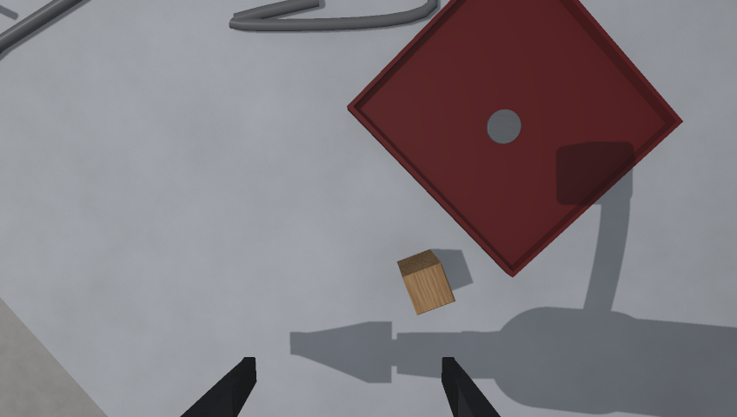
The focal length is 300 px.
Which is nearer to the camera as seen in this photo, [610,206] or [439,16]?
[439,16]

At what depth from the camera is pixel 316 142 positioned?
192 mm

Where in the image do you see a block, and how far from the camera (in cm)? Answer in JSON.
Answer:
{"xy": [426, 281], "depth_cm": 16.7}

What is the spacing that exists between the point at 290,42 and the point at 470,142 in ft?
0.416

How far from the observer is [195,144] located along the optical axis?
19.2 centimetres

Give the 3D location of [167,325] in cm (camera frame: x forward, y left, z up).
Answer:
(20.5, 13.6, -7.9)

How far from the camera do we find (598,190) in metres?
0.188

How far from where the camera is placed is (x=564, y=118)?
0.616 feet

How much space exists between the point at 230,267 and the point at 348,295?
0.080 metres

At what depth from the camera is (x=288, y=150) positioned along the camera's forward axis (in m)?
0.193

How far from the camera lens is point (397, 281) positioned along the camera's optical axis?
20.2 centimetres

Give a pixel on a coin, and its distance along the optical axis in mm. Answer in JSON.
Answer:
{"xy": [503, 126], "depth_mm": 186}

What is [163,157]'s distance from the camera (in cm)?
19.3

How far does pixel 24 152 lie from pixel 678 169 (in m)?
0.417

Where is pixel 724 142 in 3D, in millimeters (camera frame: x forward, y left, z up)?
(192, -226, 42)

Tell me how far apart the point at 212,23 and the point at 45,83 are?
0.366 ft

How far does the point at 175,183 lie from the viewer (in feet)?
0.640

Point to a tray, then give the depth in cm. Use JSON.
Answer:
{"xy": [554, 104], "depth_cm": 18.7}

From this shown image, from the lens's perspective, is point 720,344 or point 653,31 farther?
point 720,344
